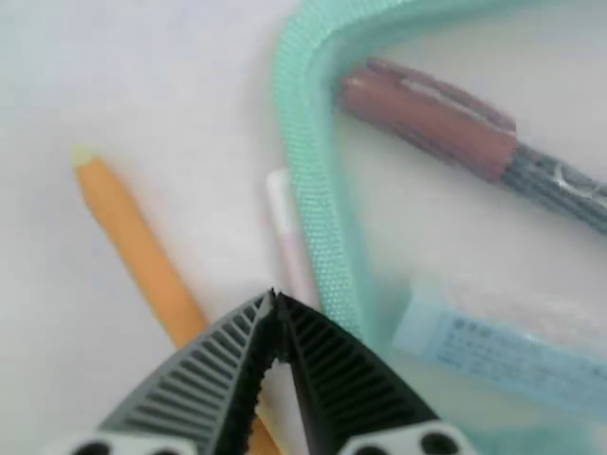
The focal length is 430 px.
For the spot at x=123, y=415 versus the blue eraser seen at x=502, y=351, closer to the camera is the spot at x=123, y=415.
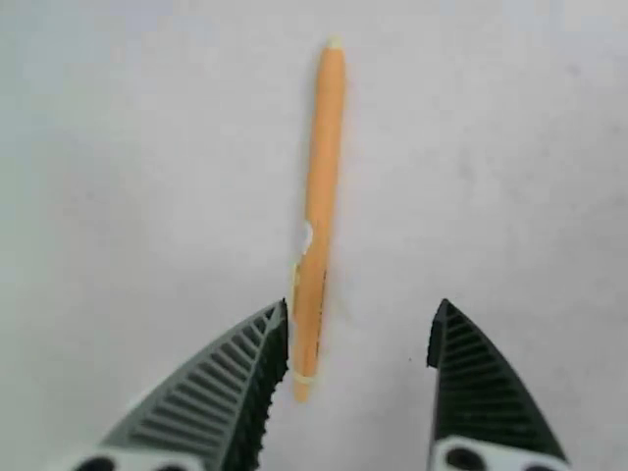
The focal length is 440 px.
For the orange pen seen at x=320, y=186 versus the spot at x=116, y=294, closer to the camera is the orange pen seen at x=320, y=186.
